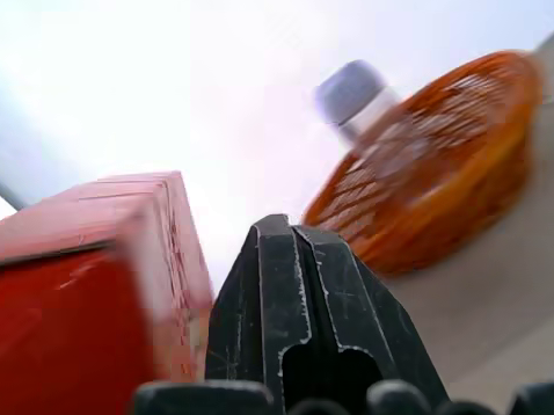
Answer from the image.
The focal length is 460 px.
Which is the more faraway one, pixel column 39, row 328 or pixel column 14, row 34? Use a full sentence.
Checking pixel column 39, row 328 against pixel column 14, row 34, the farther from the camera turns out to be pixel column 14, row 34.
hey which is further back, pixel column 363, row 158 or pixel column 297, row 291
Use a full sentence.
Out of pixel column 363, row 158 and pixel column 297, row 291, the one further from the camera is pixel column 363, row 158.
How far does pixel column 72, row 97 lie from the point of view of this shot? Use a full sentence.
The photo places pixel column 72, row 97 at a depth of 78.1 centimetres.
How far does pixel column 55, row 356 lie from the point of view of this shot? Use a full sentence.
Along the camera's viewing axis, pixel column 55, row 356 is 8.9 centimetres out.
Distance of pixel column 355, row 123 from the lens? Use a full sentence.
In camera coordinates, pixel column 355, row 123 has a depth of 43.9 centimetres.
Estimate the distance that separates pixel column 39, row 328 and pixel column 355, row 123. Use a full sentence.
In the real scene, pixel column 39, row 328 and pixel column 355, row 123 are separated by 38.5 centimetres, point to point.
